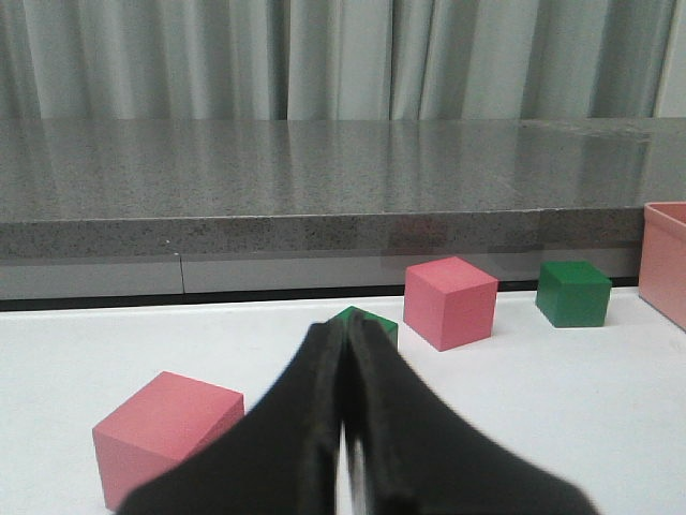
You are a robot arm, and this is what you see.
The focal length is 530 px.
- How far must the fingertips go to be at the green cube at 572,295? Answer in a sentence.
- The gap is 0.434 m.
